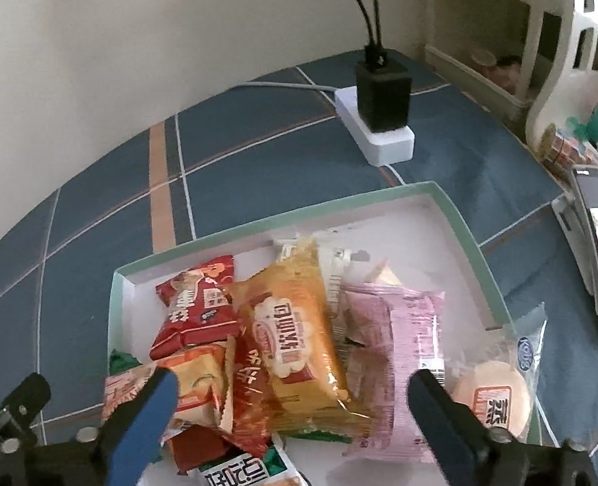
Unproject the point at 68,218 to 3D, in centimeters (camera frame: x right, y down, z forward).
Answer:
(-33.2, -4.8, 35.5)

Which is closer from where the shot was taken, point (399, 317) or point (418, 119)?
point (399, 317)

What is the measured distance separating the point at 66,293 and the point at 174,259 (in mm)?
172

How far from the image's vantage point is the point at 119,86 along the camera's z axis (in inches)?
14.03

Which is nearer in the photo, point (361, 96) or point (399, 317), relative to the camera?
point (399, 317)

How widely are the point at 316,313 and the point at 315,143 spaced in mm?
229

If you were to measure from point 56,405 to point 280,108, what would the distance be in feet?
1.45

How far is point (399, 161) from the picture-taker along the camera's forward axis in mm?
298

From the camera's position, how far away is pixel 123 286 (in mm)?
247

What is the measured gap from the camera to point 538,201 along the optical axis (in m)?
0.25

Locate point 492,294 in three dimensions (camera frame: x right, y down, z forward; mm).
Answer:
(140, 32, 187)

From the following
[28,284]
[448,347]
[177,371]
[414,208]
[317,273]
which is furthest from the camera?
[28,284]

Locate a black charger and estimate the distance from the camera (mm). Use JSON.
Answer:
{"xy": [381, 121], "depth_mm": 271}

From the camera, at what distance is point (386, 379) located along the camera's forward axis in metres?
0.14

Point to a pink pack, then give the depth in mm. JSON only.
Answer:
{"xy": [404, 351], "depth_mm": 142}

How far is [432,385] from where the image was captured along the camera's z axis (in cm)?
8.3

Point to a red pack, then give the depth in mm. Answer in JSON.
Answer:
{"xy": [198, 304], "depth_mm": 203}

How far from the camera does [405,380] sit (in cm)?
13.5

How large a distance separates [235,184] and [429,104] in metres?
0.27

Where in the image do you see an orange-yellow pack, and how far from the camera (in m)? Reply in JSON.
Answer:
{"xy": [293, 331], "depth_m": 0.146}

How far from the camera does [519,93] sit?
1.065 ft

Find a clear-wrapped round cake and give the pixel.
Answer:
(502, 393)
